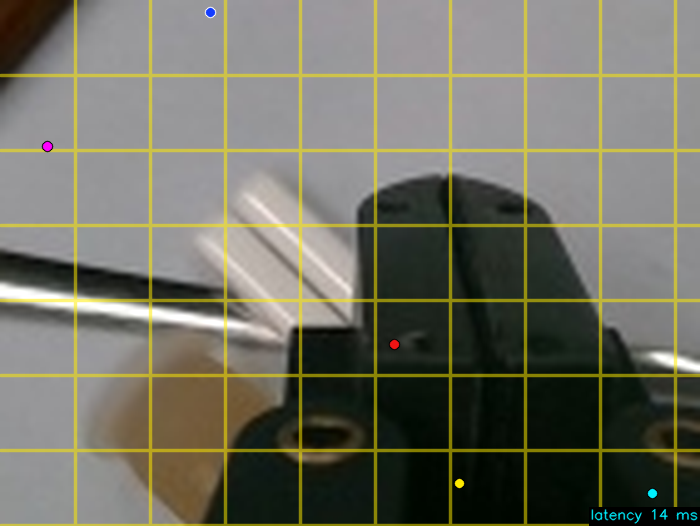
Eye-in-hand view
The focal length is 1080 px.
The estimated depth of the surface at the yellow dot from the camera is 74 mm.
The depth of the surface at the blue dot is 181 mm.
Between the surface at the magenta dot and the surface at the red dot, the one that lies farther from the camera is the surface at the magenta dot.
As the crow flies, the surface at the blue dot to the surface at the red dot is 120 mm.
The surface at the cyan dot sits 64 mm from the camera.
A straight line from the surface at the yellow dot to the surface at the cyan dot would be 14 mm long.
